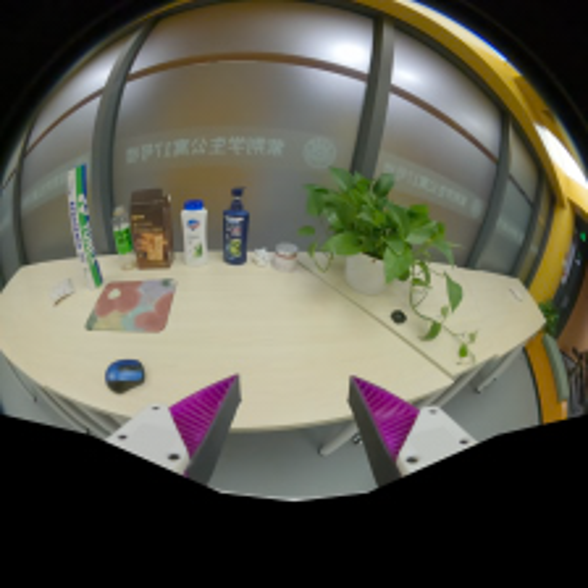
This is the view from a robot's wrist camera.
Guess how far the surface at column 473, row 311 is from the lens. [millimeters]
725
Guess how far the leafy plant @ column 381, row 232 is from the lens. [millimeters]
544
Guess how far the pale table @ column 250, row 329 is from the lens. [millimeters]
505
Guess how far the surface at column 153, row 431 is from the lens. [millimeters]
72
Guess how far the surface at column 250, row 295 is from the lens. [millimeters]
600
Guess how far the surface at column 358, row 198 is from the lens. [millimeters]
510
